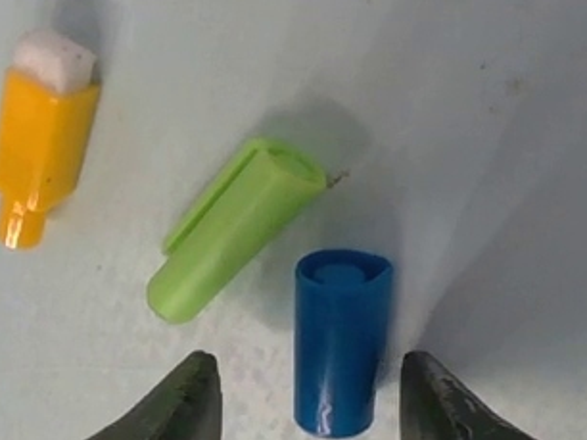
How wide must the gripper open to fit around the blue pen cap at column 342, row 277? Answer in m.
0.015 m.
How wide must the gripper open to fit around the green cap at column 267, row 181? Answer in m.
0.014 m.
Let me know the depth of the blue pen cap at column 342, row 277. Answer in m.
0.138 m.
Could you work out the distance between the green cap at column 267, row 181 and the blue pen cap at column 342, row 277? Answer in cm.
2.0 cm.
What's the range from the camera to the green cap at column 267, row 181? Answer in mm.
134 mm.
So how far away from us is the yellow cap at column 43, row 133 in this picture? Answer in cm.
14.4 cm.
